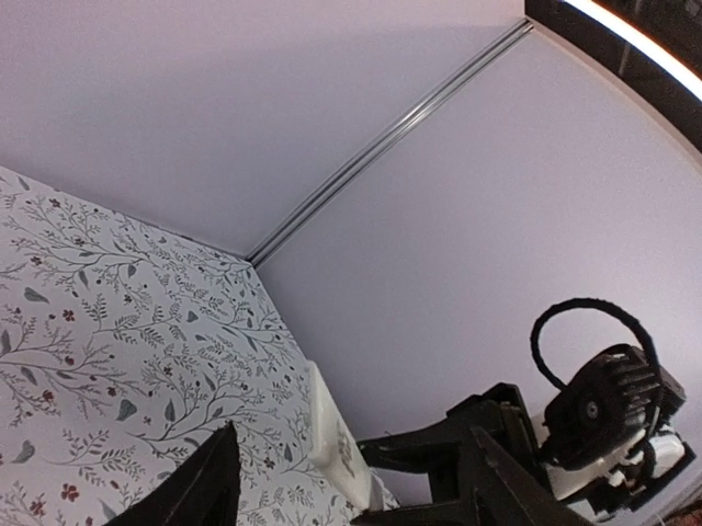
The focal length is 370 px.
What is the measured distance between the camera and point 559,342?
24.37 inches

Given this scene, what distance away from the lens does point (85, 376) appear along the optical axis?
0.307 metres

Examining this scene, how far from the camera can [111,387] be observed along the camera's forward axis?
327 millimetres

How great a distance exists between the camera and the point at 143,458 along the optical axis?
11.75 inches

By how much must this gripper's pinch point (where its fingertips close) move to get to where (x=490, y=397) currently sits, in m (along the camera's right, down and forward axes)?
(0.081, 0.027, 0.100)

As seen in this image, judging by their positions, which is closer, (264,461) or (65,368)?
(65,368)

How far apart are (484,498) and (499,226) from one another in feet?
2.322

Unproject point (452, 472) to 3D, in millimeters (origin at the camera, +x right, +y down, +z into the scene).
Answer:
(58, 120, 181)

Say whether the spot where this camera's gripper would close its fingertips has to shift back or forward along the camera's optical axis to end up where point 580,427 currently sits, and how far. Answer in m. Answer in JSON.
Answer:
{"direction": "forward", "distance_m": 0.029}

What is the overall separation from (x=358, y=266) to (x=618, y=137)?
655 mm

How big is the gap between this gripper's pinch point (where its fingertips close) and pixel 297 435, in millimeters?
507

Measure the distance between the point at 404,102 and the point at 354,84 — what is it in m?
0.168

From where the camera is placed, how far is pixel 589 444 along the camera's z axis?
11.6cm

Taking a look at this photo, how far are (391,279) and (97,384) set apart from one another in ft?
1.937

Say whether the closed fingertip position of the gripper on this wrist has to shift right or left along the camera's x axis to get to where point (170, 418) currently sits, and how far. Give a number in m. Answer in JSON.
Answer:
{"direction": "left", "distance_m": 0.203}

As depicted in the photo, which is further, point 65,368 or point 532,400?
point 532,400

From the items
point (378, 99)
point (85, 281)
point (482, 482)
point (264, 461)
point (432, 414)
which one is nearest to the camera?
point (482, 482)

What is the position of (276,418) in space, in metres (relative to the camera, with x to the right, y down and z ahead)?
(-0.109, 0.244, 0.530)

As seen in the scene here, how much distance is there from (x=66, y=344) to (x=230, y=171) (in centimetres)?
44.3

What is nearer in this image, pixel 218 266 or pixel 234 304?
pixel 234 304

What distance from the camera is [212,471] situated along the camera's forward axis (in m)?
0.073

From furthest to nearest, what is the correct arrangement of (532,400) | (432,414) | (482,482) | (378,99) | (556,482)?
(378,99) → (432,414) → (532,400) → (556,482) → (482,482)

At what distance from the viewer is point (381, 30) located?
59.4cm

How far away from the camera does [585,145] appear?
0.670m

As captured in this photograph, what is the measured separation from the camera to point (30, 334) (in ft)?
0.899

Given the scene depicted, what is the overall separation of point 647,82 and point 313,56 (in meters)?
2.435

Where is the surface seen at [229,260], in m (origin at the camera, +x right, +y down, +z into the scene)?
(-0.257, 0.004, 0.785)
